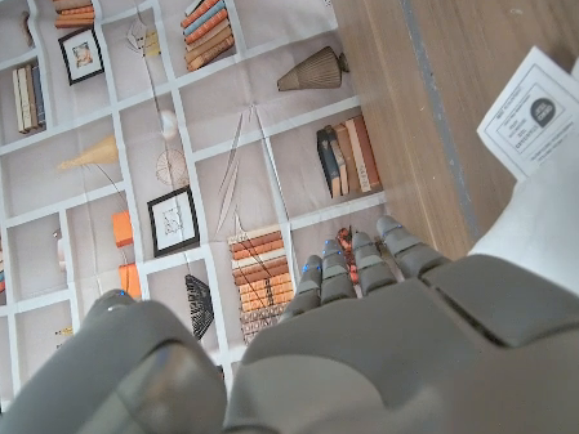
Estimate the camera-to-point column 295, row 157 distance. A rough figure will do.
The depth of point column 295, row 157 is 54 centimetres.
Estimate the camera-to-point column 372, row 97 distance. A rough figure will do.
The depth of point column 372, row 97 is 44 centimetres.
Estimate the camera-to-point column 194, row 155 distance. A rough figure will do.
The depth of point column 194, row 155 is 57 centimetres.
